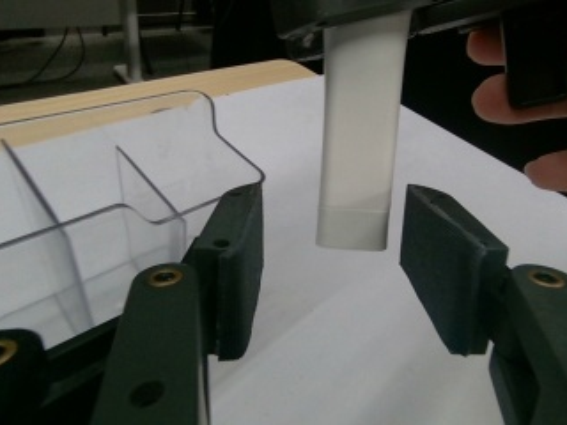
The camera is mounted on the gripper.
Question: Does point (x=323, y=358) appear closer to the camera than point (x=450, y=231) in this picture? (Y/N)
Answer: N

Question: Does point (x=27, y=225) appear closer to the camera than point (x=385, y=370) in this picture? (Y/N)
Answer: Y

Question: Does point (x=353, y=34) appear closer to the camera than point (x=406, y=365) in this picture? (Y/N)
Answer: Y

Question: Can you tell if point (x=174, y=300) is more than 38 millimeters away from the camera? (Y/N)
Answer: Y

